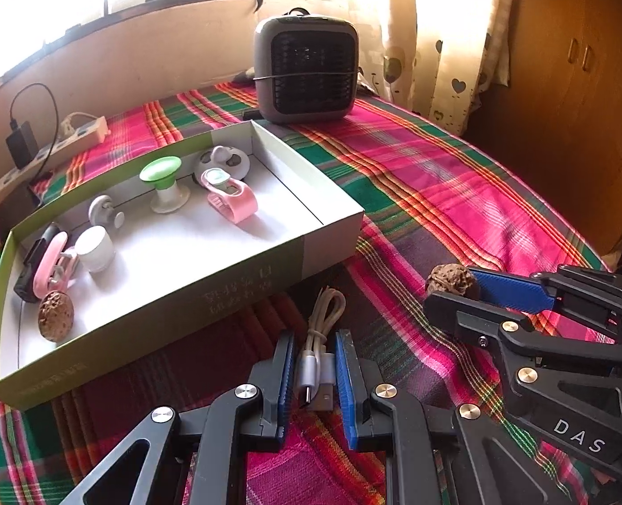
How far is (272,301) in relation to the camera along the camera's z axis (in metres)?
0.141

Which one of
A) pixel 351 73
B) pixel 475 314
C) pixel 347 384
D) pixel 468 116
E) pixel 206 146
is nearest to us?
pixel 347 384

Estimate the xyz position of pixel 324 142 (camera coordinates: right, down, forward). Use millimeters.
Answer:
(13, -112, 265)

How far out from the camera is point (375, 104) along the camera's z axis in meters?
0.385

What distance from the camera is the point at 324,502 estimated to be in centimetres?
7.7

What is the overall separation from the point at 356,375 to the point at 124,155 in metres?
0.324

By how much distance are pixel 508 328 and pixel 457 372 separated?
0.046m

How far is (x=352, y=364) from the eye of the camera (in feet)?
0.296

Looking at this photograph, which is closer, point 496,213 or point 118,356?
point 118,356

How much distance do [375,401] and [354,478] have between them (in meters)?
0.051

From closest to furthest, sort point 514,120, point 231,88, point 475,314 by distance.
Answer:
point 475,314, point 231,88, point 514,120

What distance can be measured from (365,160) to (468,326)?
188 millimetres

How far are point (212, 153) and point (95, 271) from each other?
0.123 meters

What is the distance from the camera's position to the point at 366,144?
0.274 metres

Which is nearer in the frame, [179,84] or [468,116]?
[179,84]

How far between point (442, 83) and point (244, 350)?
0.904 m

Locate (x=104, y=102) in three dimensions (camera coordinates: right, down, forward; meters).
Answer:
(-0.400, -0.300, 0.362)

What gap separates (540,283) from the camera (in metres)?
0.103

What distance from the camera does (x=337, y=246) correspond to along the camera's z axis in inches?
5.81

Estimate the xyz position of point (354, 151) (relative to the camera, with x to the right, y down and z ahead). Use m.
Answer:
(0.043, -0.102, 0.260)

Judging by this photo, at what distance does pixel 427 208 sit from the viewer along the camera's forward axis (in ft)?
0.670

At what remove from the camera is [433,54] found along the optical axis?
58.1cm

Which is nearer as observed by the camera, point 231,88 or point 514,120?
point 231,88
